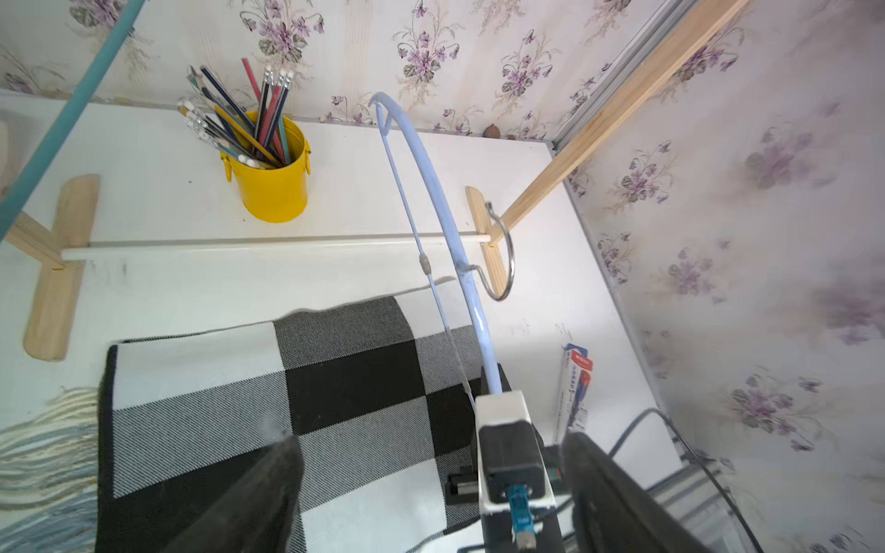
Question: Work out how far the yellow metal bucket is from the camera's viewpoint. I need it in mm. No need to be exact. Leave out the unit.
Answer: 426

